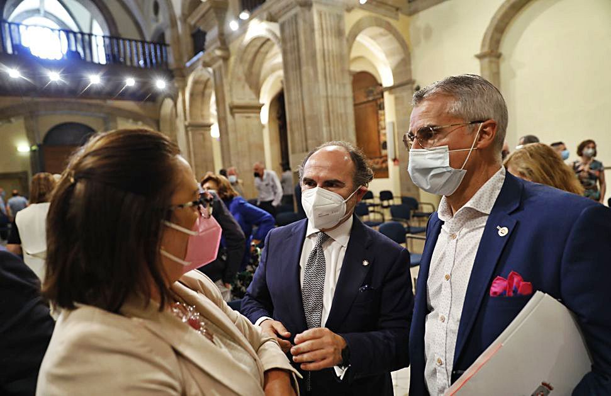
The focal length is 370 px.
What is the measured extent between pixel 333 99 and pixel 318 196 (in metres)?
6.59

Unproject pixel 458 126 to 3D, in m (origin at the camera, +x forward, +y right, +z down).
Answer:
(1.29, 0.53, -0.25)

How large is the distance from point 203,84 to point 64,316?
1404 centimetres

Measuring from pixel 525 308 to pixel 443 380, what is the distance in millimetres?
426

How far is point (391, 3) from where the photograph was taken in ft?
29.7

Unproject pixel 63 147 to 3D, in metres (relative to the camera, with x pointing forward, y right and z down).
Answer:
(15.74, -10.27, -2.14)

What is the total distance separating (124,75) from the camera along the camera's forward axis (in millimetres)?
13859

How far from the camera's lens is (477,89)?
1280 millimetres

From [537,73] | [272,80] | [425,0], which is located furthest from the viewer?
[272,80]

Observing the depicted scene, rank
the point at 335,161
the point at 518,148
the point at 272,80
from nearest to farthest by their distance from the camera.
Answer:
the point at 335,161, the point at 518,148, the point at 272,80

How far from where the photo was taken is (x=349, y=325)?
1.52 metres

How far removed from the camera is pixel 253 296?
1832 millimetres

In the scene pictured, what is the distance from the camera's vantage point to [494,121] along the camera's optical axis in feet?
4.23

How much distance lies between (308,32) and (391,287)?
7338 mm

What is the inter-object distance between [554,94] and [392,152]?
158 inches

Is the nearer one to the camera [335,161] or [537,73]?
[335,161]

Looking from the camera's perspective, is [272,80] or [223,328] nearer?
[223,328]

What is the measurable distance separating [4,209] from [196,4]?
31.5 feet

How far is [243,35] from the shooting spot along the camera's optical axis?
1028 cm

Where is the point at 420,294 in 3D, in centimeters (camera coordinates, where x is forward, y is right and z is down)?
(136, 42, 36)

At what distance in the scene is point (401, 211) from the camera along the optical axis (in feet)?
22.0

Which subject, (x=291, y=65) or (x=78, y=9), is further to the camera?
(x=78, y=9)

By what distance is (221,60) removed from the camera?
11078mm
